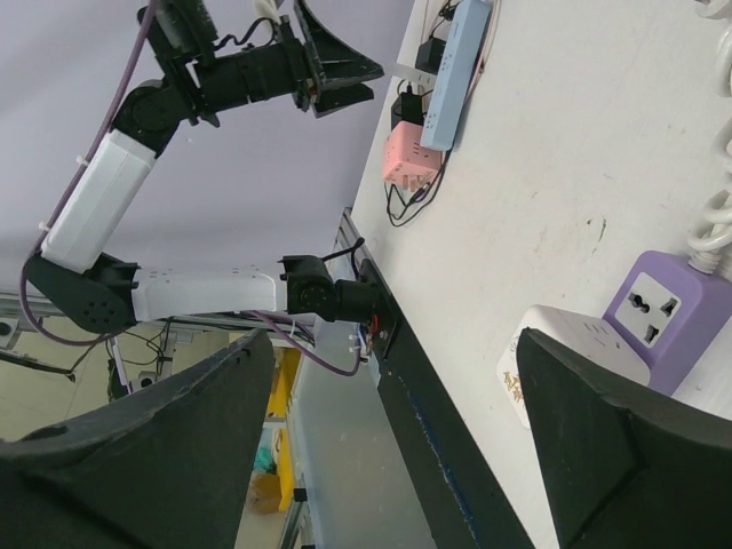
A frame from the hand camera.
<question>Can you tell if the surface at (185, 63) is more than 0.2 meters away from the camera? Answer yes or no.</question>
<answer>yes</answer>
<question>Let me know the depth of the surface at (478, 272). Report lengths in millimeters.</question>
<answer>500 millimeters</answer>
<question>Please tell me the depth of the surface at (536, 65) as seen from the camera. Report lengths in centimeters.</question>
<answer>45.6 centimeters</answer>
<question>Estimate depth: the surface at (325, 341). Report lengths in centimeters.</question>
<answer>97.7 centimeters</answer>
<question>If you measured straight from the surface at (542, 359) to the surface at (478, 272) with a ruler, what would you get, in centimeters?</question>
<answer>38.6 centimeters</answer>
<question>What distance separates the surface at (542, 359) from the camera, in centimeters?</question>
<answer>12.1 centimeters</answer>
